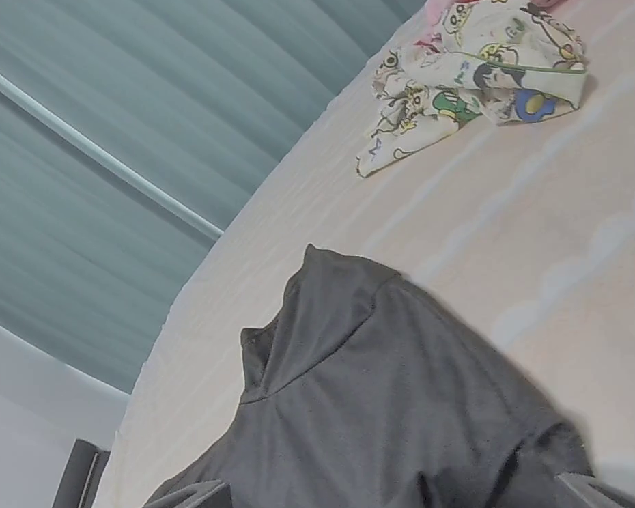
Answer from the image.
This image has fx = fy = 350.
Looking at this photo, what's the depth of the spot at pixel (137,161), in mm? Approx. 1599 mm
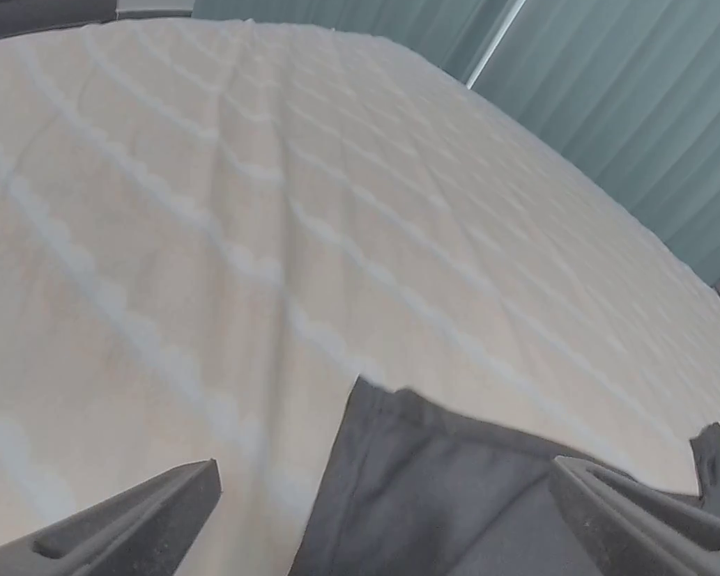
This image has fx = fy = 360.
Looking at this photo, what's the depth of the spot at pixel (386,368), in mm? Approx. 210 mm
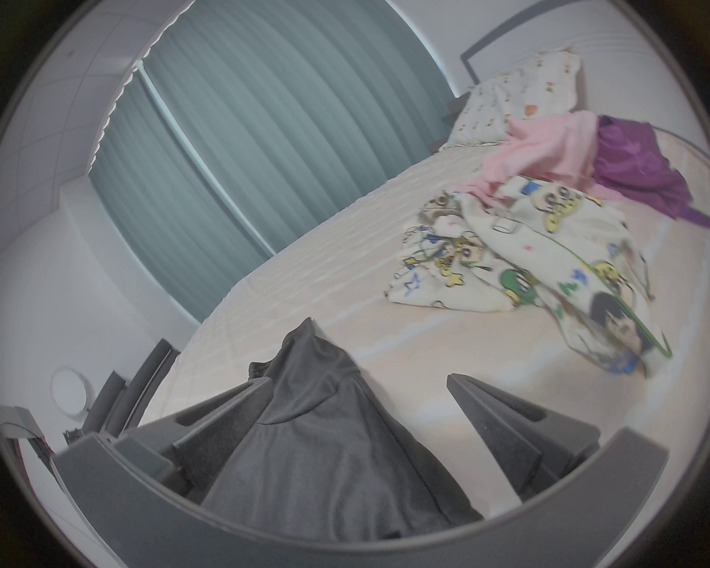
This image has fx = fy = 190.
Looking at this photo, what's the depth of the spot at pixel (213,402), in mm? Approx. 55 mm
